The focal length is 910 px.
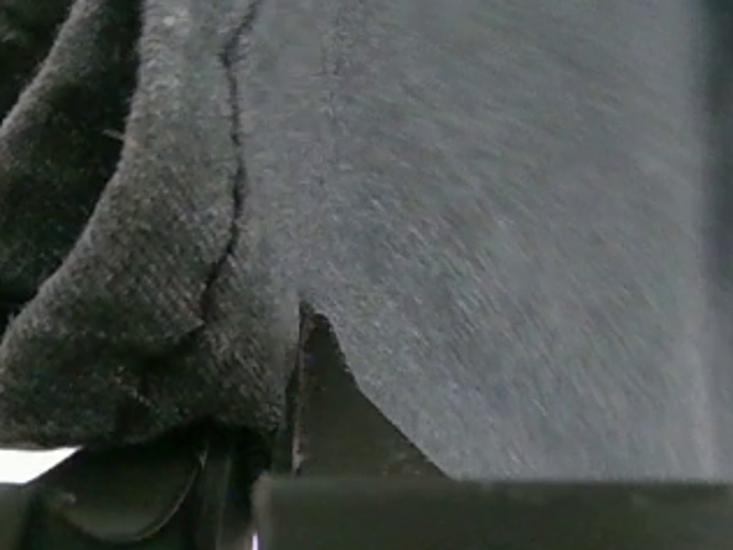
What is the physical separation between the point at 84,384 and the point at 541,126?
4.91 inches

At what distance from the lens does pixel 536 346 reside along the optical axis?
21.4 cm

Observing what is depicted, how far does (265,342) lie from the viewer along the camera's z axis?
122mm

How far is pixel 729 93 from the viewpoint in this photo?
0.771 feet

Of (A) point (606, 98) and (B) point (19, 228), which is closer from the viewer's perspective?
(B) point (19, 228)

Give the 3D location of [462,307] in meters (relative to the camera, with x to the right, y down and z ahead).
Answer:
(0.020, 0.007, 0.199)

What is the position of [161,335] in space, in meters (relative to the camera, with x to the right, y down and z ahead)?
(-0.025, 0.007, 0.110)

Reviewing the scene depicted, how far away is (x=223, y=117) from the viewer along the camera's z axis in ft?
0.406

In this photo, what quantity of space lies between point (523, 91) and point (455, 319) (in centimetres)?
5.0

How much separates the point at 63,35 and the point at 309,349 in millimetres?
58

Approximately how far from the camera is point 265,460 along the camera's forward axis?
8.8 cm

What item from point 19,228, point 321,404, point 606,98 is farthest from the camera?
point 606,98

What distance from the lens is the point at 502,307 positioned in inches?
8.09

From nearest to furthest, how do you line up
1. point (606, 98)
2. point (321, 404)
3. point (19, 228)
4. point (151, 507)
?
point (151, 507) < point (321, 404) < point (19, 228) < point (606, 98)

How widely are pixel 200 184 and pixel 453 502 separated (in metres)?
0.089

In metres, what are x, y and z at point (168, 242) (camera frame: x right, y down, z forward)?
(-0.025, -0.004, 0.113)

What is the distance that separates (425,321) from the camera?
19.4 cm

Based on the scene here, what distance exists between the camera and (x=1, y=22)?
0.138 meters

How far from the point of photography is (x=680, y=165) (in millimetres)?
232

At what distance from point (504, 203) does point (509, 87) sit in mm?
25

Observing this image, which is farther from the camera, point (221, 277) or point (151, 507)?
point (221, 277)

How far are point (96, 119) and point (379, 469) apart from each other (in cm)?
7.2

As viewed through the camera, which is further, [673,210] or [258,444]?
[673,210]
